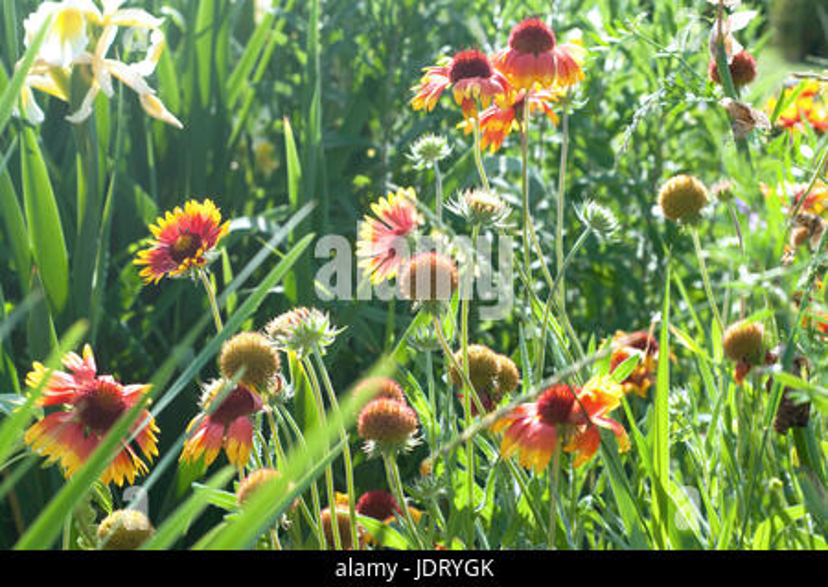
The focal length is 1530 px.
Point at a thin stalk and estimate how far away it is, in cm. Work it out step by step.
Position in the image: (464, 354)
Edges: (471, 505), (475, 225)
Apparent span = sqrt((475 - 471)^2 + (505 - 225)^2) = 280 px
True span ≈ 14.6 cm
Distance from the camera = focal length * true span / apparent span = 1530 * 14.6 / 280 = 79.8 cm
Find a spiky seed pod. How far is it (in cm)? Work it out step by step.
Position in the image: (302, 330)
Edges: (265, 330), (339, 332)
Apparent span = sqrt((339 - 265)^2 + (332 - 330)^2) = 74 px
True span ≈ 3.7 cm
Distance from the camera = focal length * true span / apparent span = 1530 * 3.7 / 74 = 76.5 cm
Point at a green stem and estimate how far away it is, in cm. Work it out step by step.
Position in the image: (345, 446)
Edges: (315, 345), (357, 547)
Apparent span = sqrt((357 - 315)^2 + (547 - 345)^2) = 206 px
True span ≈ 10.2 cm
Distance from the camera = focal length * true span / apparent span = 1530 * 10.2 / 206 = 75.8 cm
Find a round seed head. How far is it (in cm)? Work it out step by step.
Position in the image: (251, 361)
Edges: (223, 346), (276, 374)
Apparent span = sqrt((276 - 223)^2 + (374 - 346)^2) = 60 px
True span ≈ 3.0 cm
Distance from the camera = focal length * true span / apparent span = 1530 * 3.0 / 60 = 76.5 cm
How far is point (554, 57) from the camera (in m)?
0.898
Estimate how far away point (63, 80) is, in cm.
90.5
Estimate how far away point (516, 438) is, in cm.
75.7
